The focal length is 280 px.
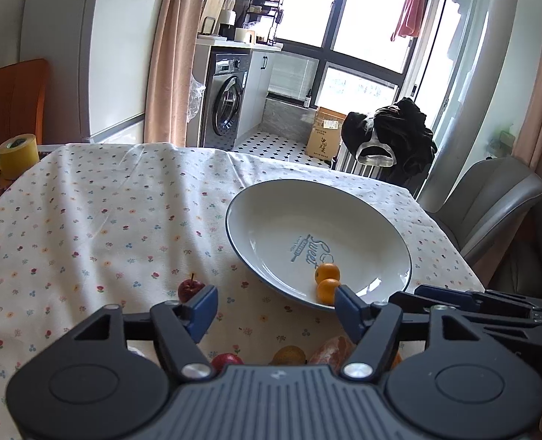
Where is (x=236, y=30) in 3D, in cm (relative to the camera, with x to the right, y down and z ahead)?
(-24.7, -130.5, 156.6)

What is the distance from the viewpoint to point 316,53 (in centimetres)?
232.0

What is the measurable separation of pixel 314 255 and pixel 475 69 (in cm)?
123.3

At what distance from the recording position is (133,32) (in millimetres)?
738

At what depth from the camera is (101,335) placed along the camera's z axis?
0.075 meters

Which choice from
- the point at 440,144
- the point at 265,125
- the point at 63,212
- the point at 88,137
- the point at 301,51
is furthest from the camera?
the point at 265,125

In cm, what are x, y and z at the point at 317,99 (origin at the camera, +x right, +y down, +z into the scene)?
(45.9, -121.6, 257.5)

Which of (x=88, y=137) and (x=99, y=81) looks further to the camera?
(x=88, y=137)

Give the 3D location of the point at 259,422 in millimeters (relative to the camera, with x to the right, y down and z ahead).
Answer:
(-2, 39, 43)

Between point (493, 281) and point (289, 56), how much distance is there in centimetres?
256.8

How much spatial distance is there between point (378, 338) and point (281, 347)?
0.510 ft

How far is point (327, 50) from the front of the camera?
2.271 meters

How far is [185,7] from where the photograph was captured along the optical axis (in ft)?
2.804

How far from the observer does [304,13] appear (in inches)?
84.84

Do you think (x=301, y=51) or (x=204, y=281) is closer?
(x=204, y=281)

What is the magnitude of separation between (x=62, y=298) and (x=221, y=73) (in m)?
1.636

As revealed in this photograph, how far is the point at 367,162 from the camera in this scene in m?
1.159

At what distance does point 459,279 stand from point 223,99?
1704 millimetres

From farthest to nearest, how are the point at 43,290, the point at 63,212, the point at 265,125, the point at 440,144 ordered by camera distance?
the point at 265,125 > the point at 440,144 > the point at 63,212 > the point at 43,290

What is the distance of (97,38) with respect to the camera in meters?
0.599

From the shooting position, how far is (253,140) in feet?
8.319

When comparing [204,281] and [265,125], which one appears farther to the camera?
[265,125]

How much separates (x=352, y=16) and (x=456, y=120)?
1.773 m
